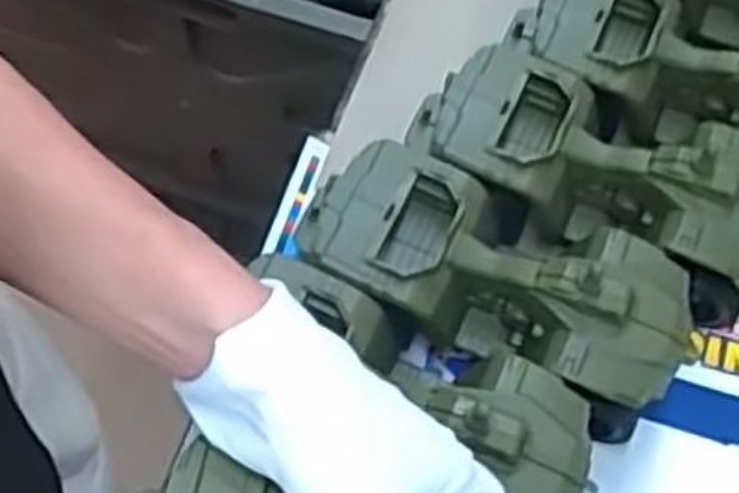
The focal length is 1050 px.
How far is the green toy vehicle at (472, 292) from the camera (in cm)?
51.1
